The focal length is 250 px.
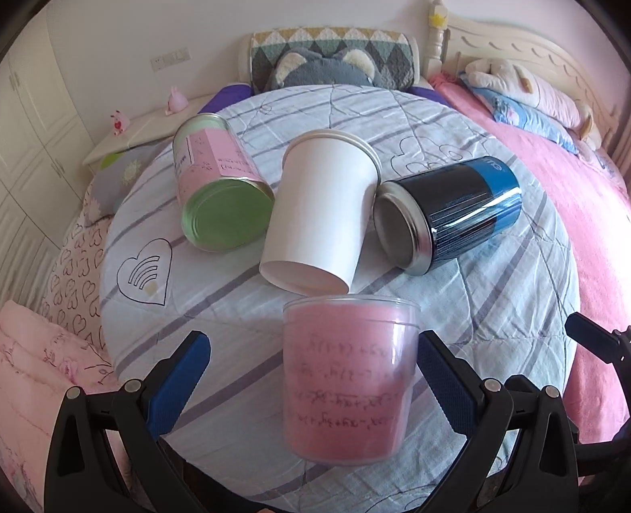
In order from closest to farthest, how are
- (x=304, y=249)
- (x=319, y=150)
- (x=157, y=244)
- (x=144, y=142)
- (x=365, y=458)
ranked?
(x=365, y=458)
(x=304, y=249)
(x=319, y=150)
(x=157, y=244)
(x=144, y=142)

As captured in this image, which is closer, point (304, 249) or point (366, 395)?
point (366, 395)

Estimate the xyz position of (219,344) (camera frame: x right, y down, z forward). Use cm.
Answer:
(-6.0, 5.5, 14.1)

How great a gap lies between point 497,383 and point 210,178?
17.3 centimetres

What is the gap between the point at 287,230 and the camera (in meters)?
0.128

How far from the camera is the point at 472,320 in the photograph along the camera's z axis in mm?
141

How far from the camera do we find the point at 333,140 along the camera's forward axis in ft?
0.474

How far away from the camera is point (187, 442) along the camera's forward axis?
10.7 centimetres

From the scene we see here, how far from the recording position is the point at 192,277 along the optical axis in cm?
16.7

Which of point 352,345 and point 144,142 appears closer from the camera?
point 352,345

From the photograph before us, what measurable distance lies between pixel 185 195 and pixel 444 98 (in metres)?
1.044

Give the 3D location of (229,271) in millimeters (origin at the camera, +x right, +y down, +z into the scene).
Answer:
(-61, 11, 169)

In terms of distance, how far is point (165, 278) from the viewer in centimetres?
16.7

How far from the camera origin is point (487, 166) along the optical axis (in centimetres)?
14.0

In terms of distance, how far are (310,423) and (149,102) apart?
5.509 ft

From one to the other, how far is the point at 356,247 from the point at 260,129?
0.769ft

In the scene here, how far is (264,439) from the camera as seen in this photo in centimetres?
10.9
